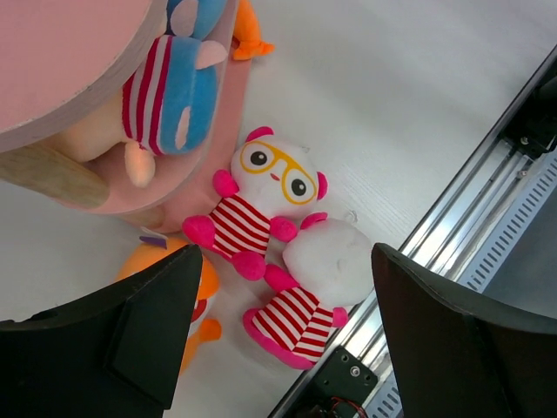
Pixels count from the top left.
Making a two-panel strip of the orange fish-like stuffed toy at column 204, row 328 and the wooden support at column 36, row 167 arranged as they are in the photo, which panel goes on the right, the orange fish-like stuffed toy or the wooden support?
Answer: the orange fish-like stuffed toy
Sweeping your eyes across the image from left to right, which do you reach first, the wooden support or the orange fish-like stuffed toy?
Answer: the wooden support
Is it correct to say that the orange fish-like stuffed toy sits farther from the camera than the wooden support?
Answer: yes
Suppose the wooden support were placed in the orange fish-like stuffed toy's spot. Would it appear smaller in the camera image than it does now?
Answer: yes
